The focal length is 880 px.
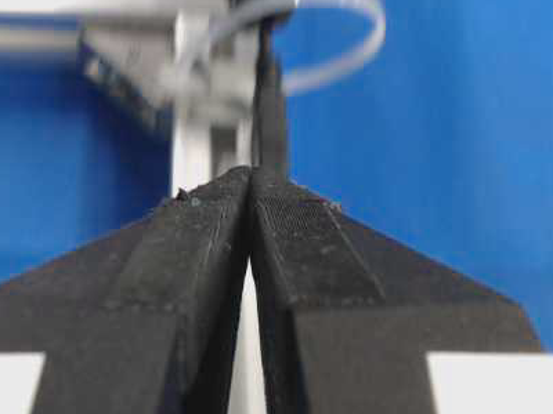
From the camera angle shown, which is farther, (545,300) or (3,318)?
(545,300)

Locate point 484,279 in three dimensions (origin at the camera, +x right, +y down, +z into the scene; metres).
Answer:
(0.064, 0.022, 0.276)

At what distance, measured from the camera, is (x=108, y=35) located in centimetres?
27.1

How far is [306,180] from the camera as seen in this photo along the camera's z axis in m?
0.284

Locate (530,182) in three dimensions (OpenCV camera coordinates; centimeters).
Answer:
(8.4, -0.8, 29.7)

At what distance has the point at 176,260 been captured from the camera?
0.094 metres

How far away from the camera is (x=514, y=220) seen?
28.8 centimetres

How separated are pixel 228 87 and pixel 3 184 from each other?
0.251ft

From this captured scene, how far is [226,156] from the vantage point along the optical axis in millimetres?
254

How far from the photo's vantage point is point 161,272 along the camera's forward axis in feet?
0.292

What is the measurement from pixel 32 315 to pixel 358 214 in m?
0.212

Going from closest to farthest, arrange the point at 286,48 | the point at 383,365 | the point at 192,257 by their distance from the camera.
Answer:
the point at 383,365, the point at 192,257, the point at 286,48

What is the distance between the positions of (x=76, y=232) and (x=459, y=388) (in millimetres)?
208

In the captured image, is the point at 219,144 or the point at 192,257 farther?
the point at 219,144

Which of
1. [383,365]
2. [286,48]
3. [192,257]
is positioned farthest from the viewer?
[286,48]

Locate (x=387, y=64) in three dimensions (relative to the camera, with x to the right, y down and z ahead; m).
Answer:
(0.040, -0.051, 0.314)

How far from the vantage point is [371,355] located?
0.230 feet

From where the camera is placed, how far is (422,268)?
0.295 feet

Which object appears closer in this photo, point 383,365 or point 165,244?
point 383,365

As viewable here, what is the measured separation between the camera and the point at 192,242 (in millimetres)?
102

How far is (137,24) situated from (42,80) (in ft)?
0.133

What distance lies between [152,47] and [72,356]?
21.1cm

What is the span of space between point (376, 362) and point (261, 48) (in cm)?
17.4
